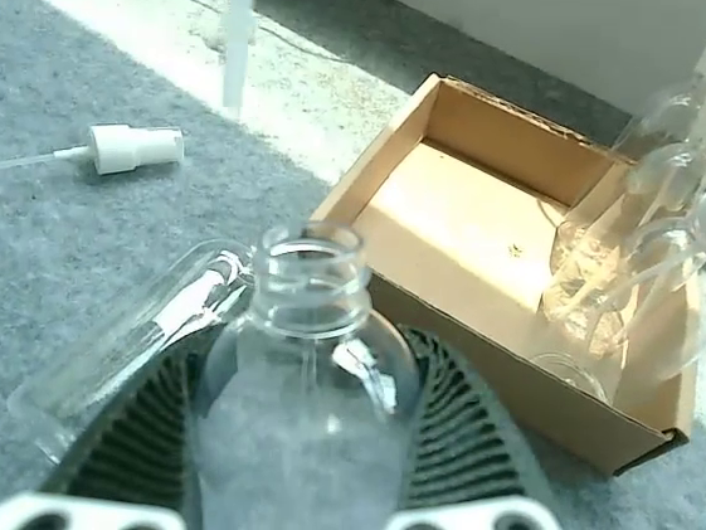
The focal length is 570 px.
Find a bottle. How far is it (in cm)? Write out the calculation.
Pixel: (308, 388)
Edges: (200, 376), (418, 376)
Apparent span = 418 - 200 = 218 px
True span ≈ 4.0 cm
Distance = focal length · true span / apparent span = 570 · 4.0 / 218 = 10.5 cm
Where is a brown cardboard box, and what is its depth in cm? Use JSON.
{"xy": [457, 195], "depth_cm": 31.3}
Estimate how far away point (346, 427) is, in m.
0.102
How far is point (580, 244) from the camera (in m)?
0.302
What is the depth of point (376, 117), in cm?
35.1
